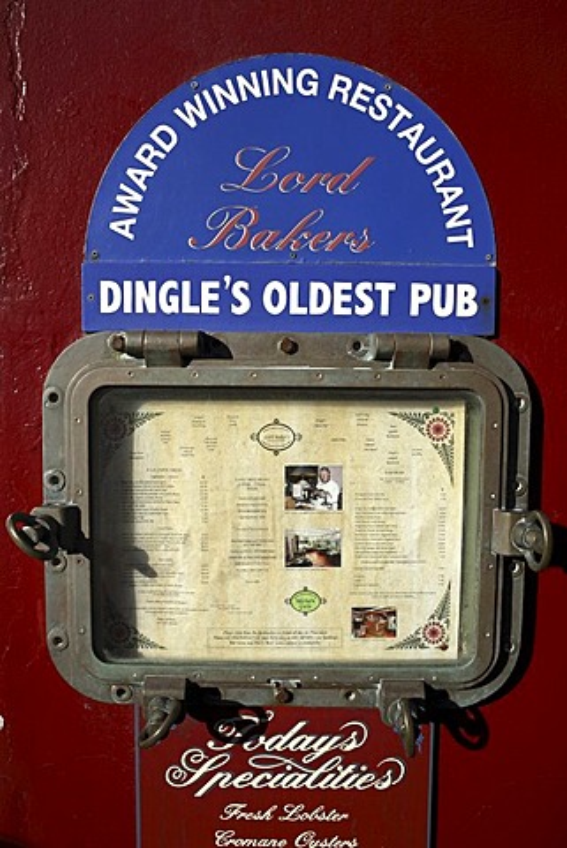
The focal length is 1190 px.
From the lens, the glass pane is about 1.37 meters away.
By my estimate, the riveted metal frame is 1.34 meters from the camera.
The riveted metal frame at pixel (317, 380) and the surface at (408, 391) sit about 0.11 meters from each other.
The estimated depth of the hinge at pixel (168, 347) from the camera is 1.32 meters.
The camera sees the blue sign panel at a depth of 1.34 meters.
The surface at (45, 522) lies at roughly 1.33 meters from the camera.
From the lens, the metal display case is about 1.37 meters away.
